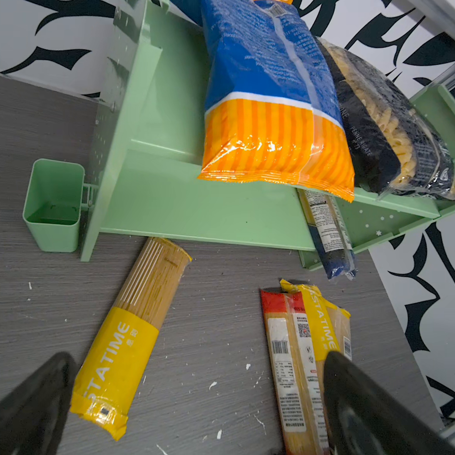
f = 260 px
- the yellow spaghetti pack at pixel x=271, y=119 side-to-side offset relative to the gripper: Right: 6 cm
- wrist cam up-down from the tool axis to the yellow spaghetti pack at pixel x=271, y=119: Up: 6 cm
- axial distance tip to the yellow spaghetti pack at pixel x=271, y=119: 15 cm
